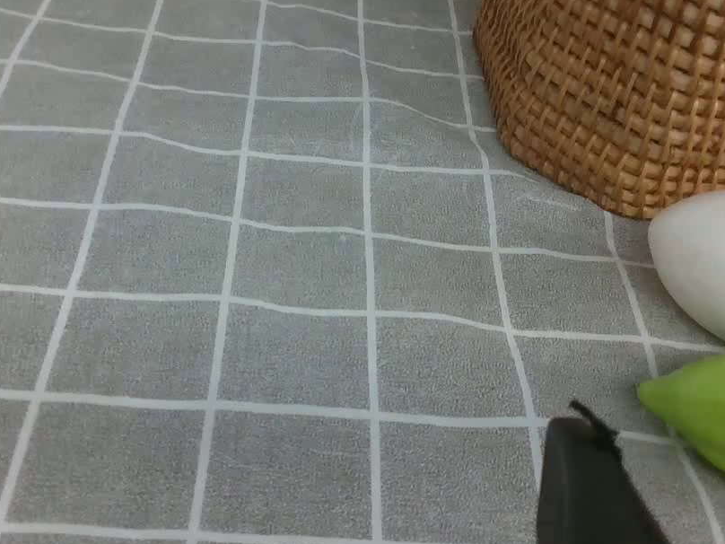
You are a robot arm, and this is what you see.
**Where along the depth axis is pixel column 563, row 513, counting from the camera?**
8.8 cm

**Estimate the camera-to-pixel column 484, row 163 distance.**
34.4 cm

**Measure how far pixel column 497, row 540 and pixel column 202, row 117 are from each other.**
20.3 cm

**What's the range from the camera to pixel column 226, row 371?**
24.8 cm

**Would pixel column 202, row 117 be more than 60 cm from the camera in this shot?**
no

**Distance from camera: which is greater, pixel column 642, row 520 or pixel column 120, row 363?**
pixel column 120, row 363

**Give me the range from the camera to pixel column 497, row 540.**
22.4 cm

